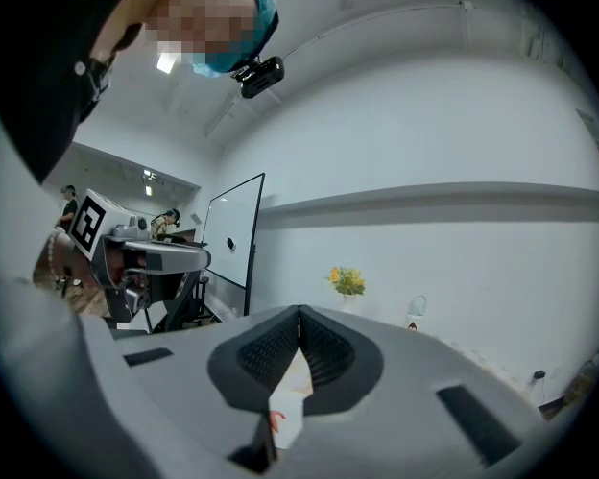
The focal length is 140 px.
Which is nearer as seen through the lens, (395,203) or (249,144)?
(395,203)

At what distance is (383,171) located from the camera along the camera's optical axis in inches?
27.01

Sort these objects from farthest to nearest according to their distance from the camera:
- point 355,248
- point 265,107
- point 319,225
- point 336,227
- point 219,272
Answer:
point 265,107, point 219,272, point 319,225, point 336,227, point 355,248

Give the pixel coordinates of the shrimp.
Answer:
[274,416]

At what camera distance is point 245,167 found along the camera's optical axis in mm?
1680

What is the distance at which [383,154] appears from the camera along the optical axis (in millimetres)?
693

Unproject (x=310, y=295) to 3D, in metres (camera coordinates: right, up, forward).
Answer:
(0.081, -0.410, 1.026)

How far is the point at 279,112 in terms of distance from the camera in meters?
1.457

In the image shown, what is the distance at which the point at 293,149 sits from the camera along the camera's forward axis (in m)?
1.168

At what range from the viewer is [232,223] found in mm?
1257

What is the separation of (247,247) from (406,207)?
108.5 cm

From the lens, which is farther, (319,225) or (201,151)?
(201,151)

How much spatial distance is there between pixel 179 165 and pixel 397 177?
3.144m

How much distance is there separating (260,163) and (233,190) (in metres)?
0.423

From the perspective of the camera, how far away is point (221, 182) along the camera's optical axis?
84.69 inches

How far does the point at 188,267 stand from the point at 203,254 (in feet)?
0.078

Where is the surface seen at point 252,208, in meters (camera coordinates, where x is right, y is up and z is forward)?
(-0.362, 0.239, 1.081)

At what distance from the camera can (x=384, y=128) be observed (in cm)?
69.3
